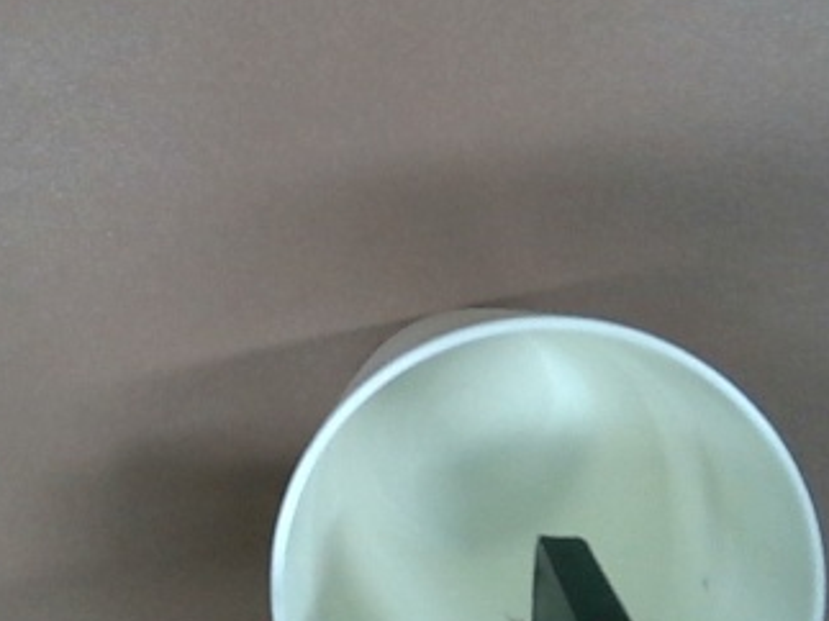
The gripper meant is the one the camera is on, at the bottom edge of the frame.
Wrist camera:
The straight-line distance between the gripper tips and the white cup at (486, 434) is 0.077 metres.
